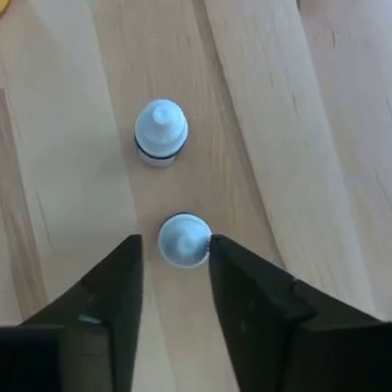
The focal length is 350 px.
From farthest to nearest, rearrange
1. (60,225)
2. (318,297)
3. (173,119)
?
(60,225) → (173,119) → (318,297)

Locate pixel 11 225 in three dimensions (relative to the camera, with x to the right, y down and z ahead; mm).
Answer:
(-79, 12, 143)

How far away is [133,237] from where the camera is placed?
0.102 meters

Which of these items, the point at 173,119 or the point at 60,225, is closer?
the point at 173,119

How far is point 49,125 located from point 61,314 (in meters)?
0.110

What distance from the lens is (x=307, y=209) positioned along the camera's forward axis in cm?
15.9

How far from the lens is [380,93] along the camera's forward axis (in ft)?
0.543

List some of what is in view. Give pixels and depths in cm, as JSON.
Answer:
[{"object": "tiny white-capped food coloring bottle", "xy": [183, 240], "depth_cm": 12.1}]

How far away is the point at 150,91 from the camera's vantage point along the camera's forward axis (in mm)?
153

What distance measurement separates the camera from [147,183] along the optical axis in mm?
151

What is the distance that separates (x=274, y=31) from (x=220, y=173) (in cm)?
6.8

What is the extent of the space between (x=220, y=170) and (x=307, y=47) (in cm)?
6.7

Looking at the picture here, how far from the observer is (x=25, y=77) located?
147 millimetres

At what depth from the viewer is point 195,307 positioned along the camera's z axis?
0.151m

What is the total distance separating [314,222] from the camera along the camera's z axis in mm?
159

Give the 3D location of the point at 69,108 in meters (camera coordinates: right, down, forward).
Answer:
(-0.055, -0.038, 0.149)
